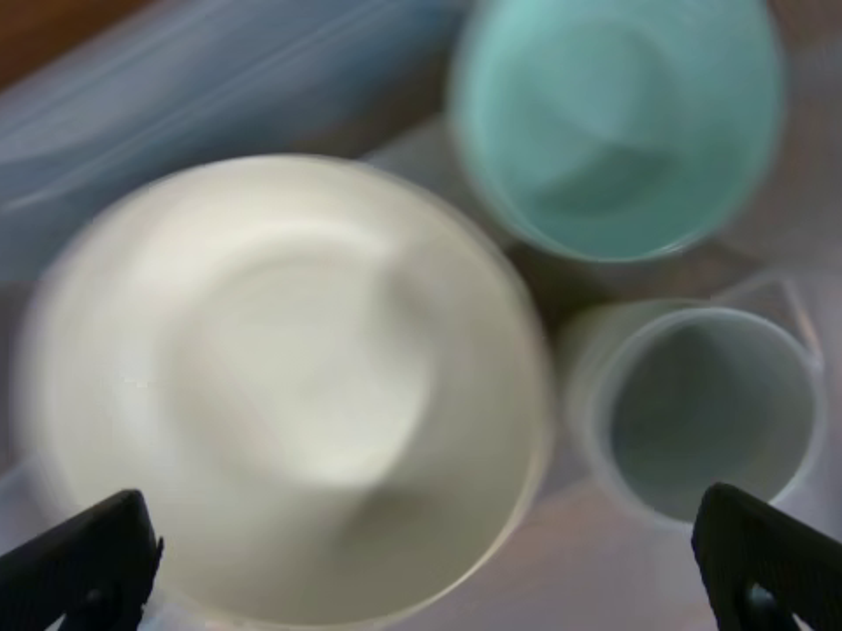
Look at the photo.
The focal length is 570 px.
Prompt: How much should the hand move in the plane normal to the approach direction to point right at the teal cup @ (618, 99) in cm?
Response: right: 8.4, up: 4.8

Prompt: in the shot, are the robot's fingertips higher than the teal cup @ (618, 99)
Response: no

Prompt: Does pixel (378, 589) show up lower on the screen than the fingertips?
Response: yes

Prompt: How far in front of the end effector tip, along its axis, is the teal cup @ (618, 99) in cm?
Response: 20.4

